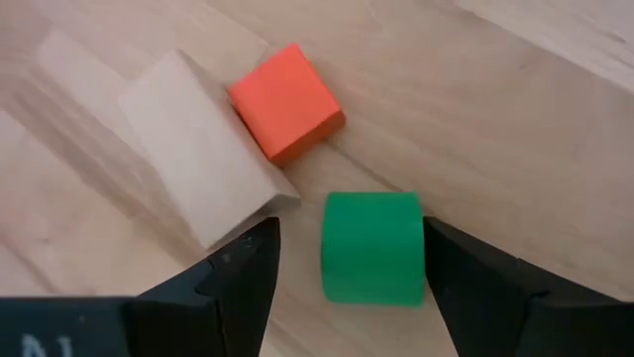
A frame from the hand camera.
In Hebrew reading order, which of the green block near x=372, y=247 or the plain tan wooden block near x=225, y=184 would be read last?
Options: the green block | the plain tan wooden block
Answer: the plain tan wooden block
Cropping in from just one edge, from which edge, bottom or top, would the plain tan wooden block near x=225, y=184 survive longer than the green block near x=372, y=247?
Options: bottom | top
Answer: bottom
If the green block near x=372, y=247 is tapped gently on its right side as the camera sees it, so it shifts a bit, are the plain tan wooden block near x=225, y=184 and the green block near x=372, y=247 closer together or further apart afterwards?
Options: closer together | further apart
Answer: closer together
